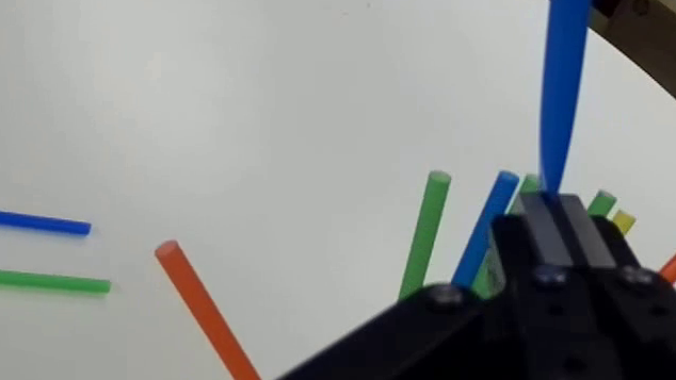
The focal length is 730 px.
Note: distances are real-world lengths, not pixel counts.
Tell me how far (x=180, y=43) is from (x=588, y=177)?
1.290 feet

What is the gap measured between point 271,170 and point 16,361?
22.4cm

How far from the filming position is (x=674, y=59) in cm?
181.3

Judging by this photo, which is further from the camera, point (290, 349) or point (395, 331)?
point (290, 349)

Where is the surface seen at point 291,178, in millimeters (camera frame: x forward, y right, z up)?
(576, -35, 10)

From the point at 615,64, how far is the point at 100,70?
22.32 inches

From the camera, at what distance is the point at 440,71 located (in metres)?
0.730

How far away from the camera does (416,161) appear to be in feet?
2.058

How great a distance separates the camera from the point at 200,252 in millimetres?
509

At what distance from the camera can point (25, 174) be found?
51.8 centimetres

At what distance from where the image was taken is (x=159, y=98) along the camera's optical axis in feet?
1.972

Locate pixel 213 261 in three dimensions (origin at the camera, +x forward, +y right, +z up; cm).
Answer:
(50.8, -8.3, -4.8)

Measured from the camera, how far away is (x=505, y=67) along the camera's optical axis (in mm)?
764

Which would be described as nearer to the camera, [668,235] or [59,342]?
[59,342]

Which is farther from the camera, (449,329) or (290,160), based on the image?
(290,160)

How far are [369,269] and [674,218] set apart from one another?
0.322 m

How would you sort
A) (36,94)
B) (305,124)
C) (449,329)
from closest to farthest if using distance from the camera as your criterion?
1. (449,329)
2. (36,94)
3. (305,124)

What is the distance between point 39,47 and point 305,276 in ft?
0.958

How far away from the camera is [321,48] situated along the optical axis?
2.303 feet

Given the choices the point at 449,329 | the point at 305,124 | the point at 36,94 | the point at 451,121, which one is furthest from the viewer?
the point at 451,121

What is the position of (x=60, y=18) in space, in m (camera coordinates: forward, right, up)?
(0.635, -0.233, 0.146)

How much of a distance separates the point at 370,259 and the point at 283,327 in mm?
91

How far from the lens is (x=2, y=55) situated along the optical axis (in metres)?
0.588
